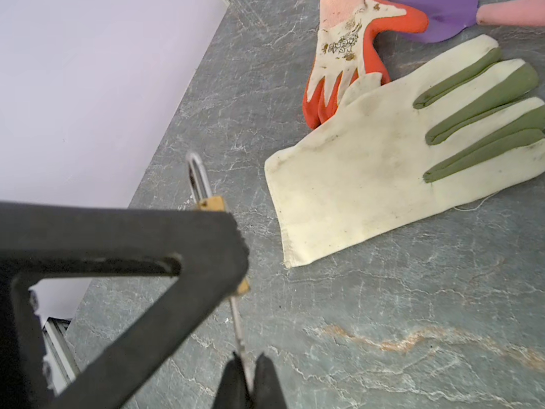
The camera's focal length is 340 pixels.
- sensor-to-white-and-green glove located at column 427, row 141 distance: 31 centimetres
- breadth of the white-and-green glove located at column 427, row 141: 15 centimetres
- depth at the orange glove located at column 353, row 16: 42 centimetres
